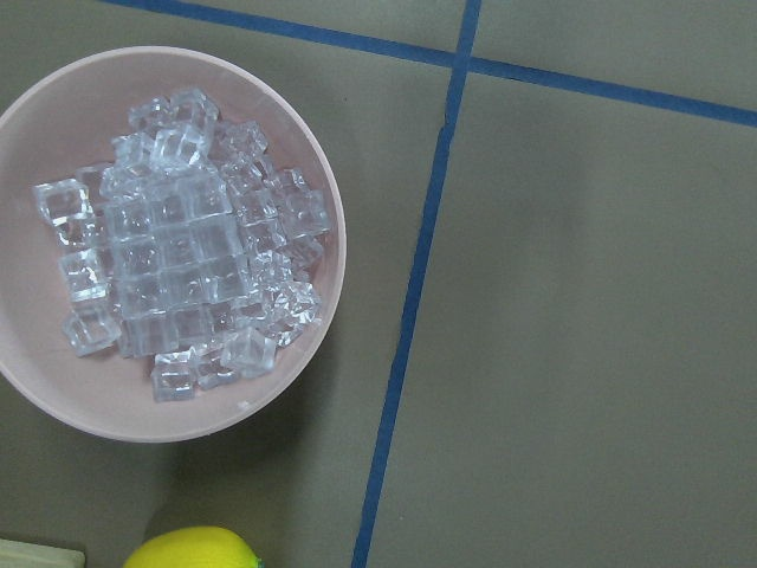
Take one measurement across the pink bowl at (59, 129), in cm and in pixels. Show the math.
Real size: about 20.0 cm
Opposite edges: (172, 47), (172, 440)
Size in pixels = 440 - 47 = 393 px
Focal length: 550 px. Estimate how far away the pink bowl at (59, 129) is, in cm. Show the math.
Distance from the camera = focal length * real size / size in pixels = 550 * 20.0 / 393 = 28.0 cm
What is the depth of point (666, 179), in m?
0.36
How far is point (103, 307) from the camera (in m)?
0.33
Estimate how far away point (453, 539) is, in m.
0.37
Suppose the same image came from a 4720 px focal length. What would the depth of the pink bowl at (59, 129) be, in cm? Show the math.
Distance from the camera = focal length * real size / size in pixels = 4720 * 20.0 / 393 = 240.2 cm
